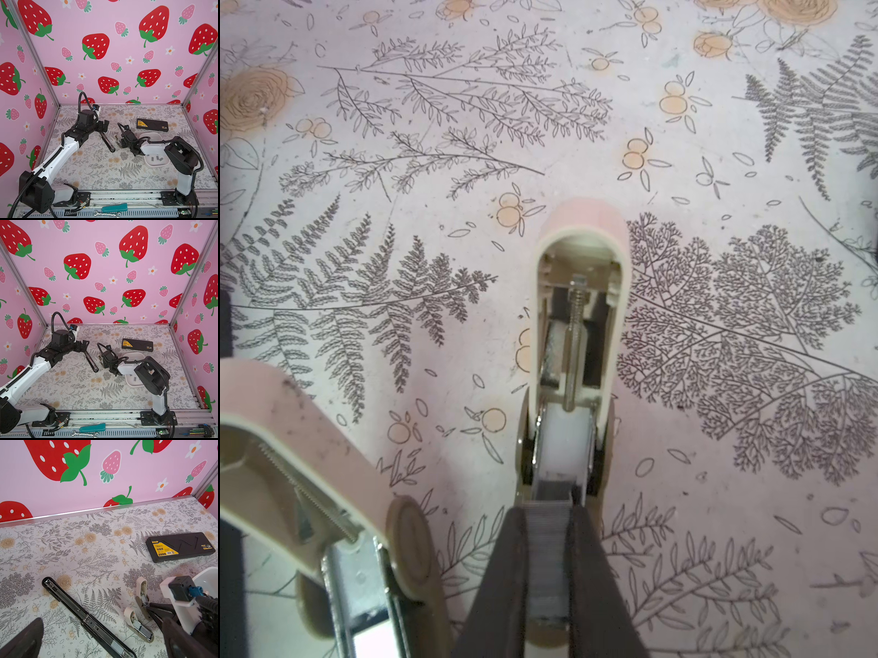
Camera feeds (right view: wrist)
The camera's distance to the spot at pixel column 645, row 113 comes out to 0.17 m.
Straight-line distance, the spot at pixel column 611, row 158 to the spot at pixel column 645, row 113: 0.03 m.
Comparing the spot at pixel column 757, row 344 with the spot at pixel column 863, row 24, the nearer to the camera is the spot at pixel column 757, row 344.
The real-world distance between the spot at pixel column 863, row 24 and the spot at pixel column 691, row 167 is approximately 0.13 m.
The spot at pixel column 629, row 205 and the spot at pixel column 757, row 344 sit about 0.07 m from each other.
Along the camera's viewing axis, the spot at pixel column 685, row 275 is 0.15 m out.
